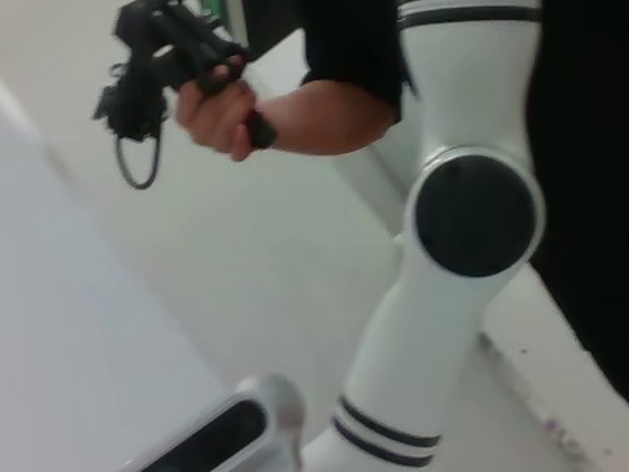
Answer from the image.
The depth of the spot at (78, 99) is 1.74 m.
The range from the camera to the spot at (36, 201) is 0.76 m.
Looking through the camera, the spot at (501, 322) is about 1.74 m away.
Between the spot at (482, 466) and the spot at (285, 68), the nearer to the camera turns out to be the spot at (482, 466).
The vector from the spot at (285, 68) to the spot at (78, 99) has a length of 1.43 m.
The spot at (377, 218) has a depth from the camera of 1.79 m.
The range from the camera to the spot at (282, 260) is 1.73 m.
